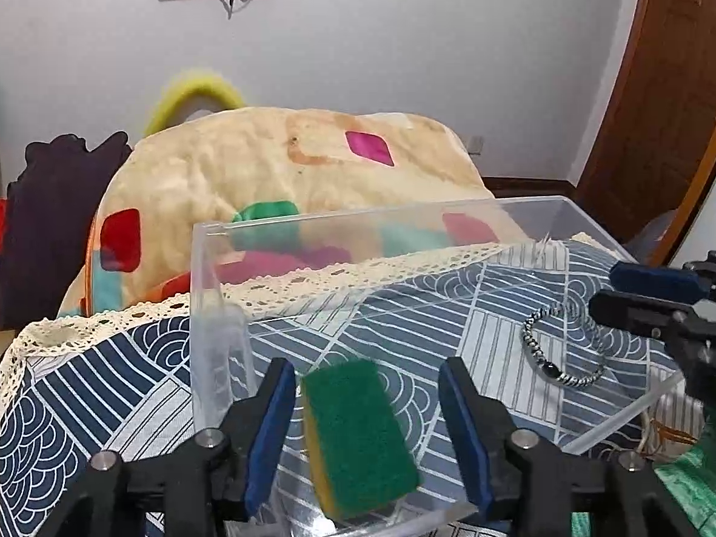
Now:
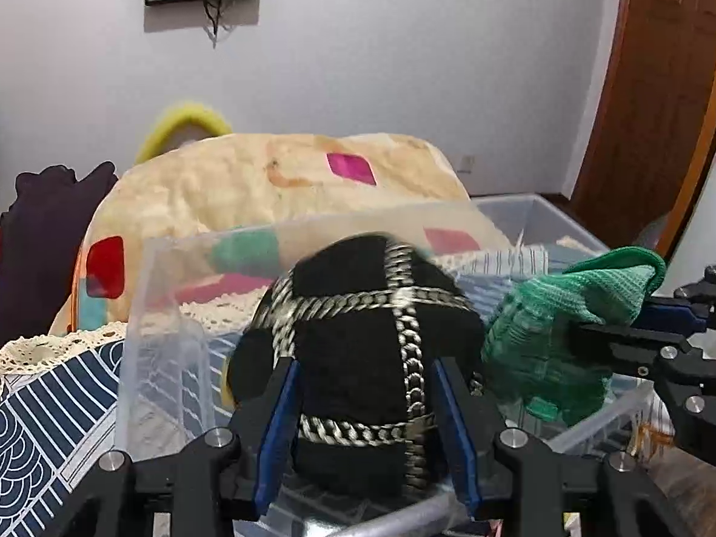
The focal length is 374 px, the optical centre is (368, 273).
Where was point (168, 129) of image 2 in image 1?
[178, 99]
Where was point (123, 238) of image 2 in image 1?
[140, 211]
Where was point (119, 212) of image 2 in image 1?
[135, 184]
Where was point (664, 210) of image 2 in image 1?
[672, 206]
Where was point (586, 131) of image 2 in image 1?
[596, 121]
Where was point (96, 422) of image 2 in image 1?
[133, 408]
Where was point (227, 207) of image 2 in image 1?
[247, 182]
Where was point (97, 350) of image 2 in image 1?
[129, 333]
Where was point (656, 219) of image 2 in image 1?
[664, 213]
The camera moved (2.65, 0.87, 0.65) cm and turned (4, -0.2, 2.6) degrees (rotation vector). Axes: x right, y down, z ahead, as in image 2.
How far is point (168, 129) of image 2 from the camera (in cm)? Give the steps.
In image 1: (178, 99)
Lens distortion: too large to triangulate
Depth ≈ 113.8 cm
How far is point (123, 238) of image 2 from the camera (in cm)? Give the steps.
In image 1: (140, 211)
Lens distortion: too large to triangulate
Depth ≈ 44.4 cm
